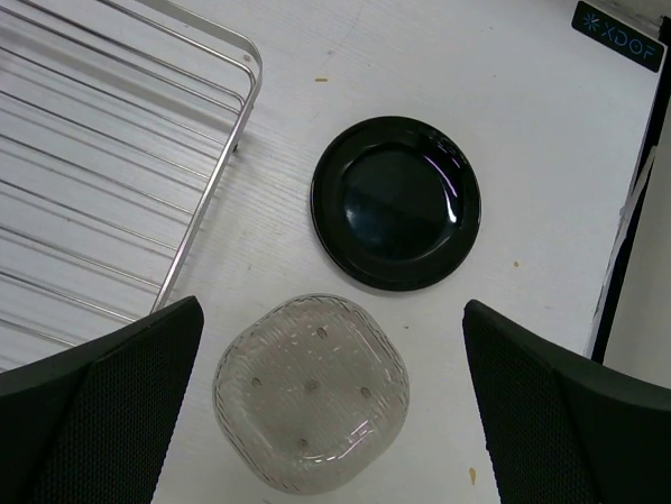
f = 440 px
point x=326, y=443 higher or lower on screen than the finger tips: lower
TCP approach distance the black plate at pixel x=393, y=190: 20.5 cm
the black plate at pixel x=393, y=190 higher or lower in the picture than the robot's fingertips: higher
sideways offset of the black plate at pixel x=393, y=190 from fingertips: 4.2 cm right
